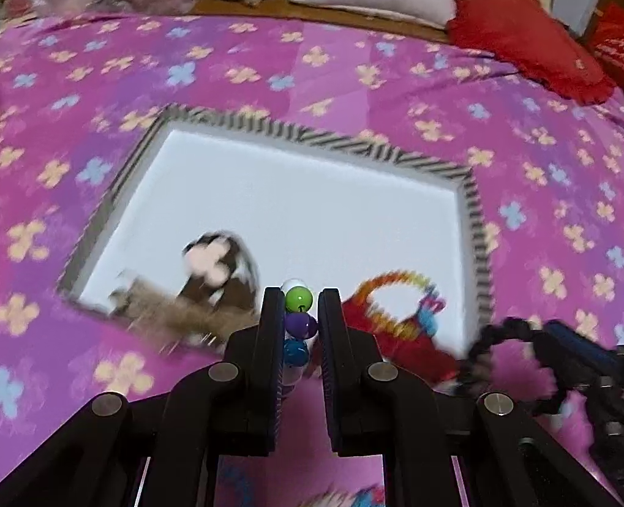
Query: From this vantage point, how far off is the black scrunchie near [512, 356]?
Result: 29.8 cm
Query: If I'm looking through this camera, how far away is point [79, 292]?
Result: 26.6 cm
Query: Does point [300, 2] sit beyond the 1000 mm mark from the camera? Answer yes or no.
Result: no
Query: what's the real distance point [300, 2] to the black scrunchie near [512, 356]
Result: 80.5 cm
